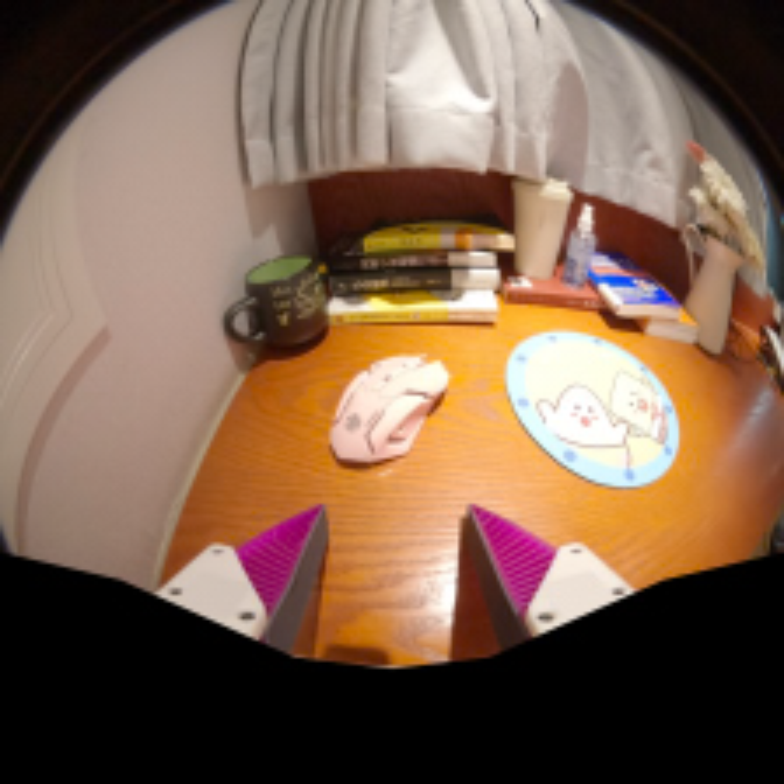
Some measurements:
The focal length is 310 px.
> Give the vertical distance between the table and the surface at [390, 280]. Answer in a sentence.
Its height is 4.5 cm.
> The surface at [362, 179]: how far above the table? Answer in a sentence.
Its height is 16.5 cm.
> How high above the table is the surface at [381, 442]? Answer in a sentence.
It's 2.2 cm up.
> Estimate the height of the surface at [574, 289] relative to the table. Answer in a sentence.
Its height is 2.5 cm.
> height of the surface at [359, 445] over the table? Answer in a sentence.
It's 2.2 cm up.
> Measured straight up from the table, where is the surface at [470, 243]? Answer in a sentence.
It's 8.4 cm up.
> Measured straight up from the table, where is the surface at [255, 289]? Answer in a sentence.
It's 9.2 cm up.
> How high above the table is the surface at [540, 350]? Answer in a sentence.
Its height is 0.0 cm.
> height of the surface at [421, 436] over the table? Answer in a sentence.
Its height is 0.0 cm.
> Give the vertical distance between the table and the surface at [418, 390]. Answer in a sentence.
Its height is 3.5 cm.
